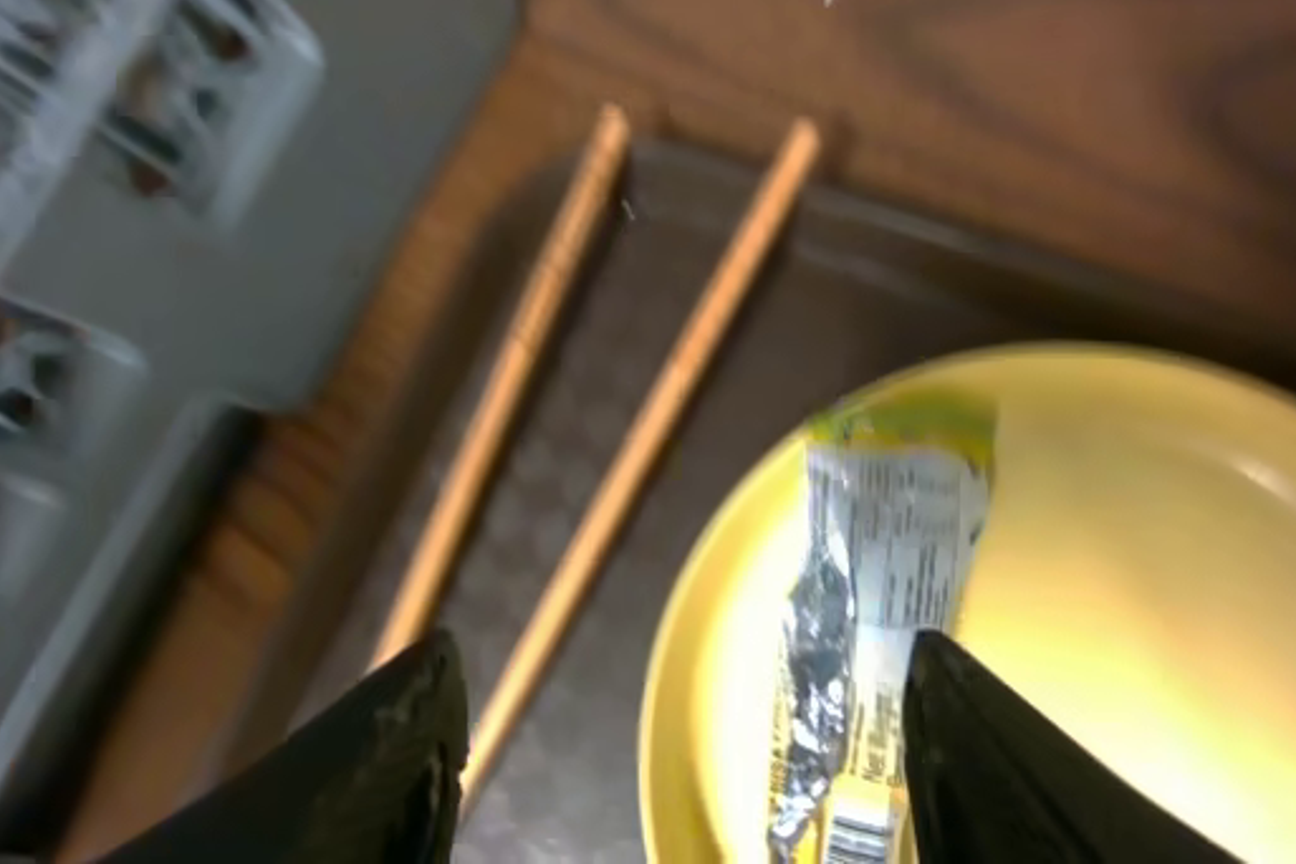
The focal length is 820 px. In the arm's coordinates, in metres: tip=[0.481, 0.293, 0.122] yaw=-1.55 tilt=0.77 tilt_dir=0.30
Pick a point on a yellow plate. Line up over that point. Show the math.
Yellow plate: pixel (1188, 536)
Going straight down, the gripper lands at: (784, 687)
Error right in the picture ≈ 0.091 m
Error up in the picture ≈ 0.033 m
Picture right, in the arm's axes = (cos(yaw), sin(yaw)) = (cos(-1.55), sin(-1.55)) = (0.021, -1.000)
Picture up, in the arm's axes = (-sin(yaw), cos(yaw)) = (1.000, 0.021)
Move = error right × picture right + error up × picture up = 0.091 × (0.021, -1.000) + 0.033 × (1.000, 0.021) = (0.035, -0.090) m
New position = tip + move = (0.481, 0.293) + (0.035, -0.090) = (0.516, 0.203) m
Length of the move = √(0.035² + (-0.090)²) = 0.097 m
Lined up to begin with (within 0.02 m)? 0.097 ≥ 0.02, so no
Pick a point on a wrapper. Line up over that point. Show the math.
Wrapper: pixel (877, 562)
Going straight down, the gripper lands at: (784, 687)
Error right in the picture ≈ 0.022 m
Error up in the picture ≈ 0.027 m
Picture right, in the arm's axes = (cos(yaw), sin(yaw)) = (cos(-1.55), sin(-1.55)) = (0.021, -1.000)
Picture up, in the arm's axes = (-sin(yaw), cos(yaw)) = (1.000, 0.021)
Move = error right × picture right + error up × picture up = 0.022 × (0.021, -1.000) + 0.027 × (1.000, 0.021) = (0.027, -0.021) m
New position = tip + move = (0.481, 0.293) + (0.027, -0.021) = (0.508, 0.272) m
Length of the move = √(0.027² + (-0.021)²) = 0.034 m
Lined up to begin with (within 0.02 m)? 0.034 ≥ 0.02, so no
